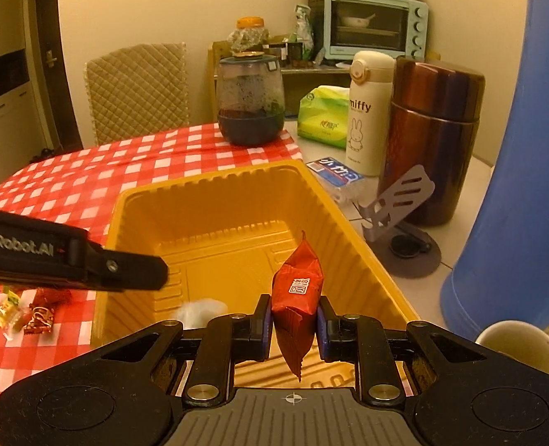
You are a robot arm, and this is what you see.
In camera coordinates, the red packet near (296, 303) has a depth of 115 mm.
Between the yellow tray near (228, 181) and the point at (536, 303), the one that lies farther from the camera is the yellow tray near (228, 181).
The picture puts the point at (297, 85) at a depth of 1272 mm.
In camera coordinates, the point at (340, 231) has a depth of 249 mm.
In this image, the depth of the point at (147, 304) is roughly 255 mm.
